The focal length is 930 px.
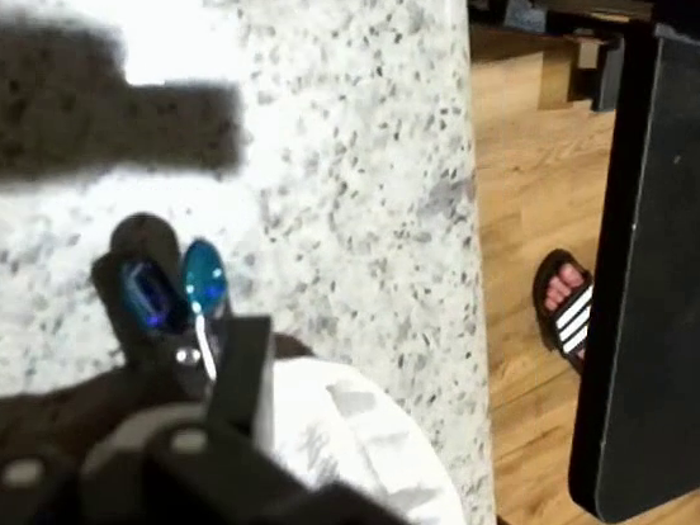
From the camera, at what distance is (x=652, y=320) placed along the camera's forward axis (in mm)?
358

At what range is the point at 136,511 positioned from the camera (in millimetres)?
112

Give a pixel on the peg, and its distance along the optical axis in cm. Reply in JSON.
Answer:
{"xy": [203, 279], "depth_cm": 21.1}

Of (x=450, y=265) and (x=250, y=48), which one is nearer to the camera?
(x=250, y=48)

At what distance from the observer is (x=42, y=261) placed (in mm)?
209

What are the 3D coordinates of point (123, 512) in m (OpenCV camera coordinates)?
(-0.027, 0.030, 0.112)

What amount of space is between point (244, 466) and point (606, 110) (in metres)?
1.675

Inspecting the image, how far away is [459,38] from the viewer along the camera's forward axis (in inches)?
10.14

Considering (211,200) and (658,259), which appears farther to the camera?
(658,259)

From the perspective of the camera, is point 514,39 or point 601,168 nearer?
point 514,39

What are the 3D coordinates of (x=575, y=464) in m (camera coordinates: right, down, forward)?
(0.090, 0.081, 0.375)

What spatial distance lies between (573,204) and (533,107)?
0.232m

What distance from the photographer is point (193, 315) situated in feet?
0.708

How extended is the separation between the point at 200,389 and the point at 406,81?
9.8cm

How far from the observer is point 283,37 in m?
0.226

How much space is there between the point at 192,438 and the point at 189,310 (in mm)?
104

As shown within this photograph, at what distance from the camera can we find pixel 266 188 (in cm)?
23.6

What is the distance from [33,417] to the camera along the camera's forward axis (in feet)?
0.720
